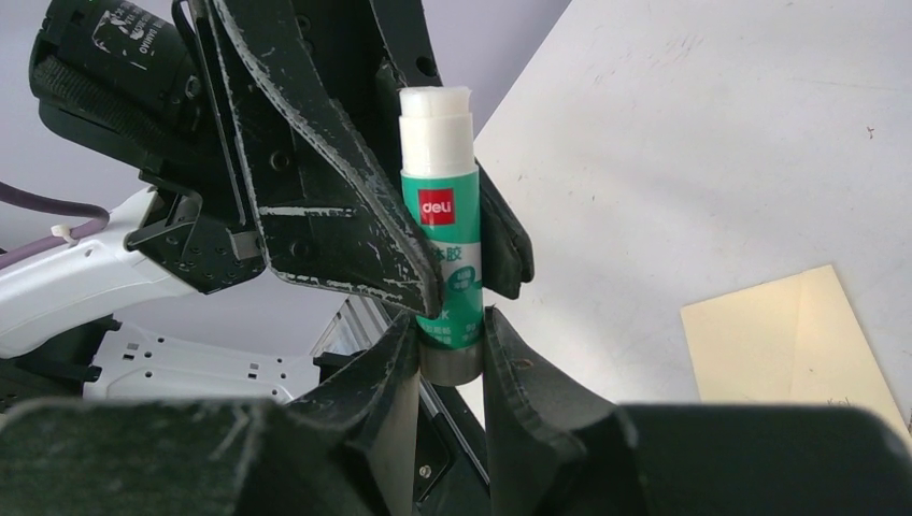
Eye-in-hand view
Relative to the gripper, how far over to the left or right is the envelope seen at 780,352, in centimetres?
Looks like 23.6 cm to the right.
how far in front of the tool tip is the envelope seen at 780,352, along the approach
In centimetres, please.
Roughly 8.1 cm.
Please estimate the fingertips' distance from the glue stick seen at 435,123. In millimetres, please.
65 mm, roughly.
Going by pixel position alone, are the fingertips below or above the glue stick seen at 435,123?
In the 2D image, the fingertips are below the glue stick seen at 435,123.
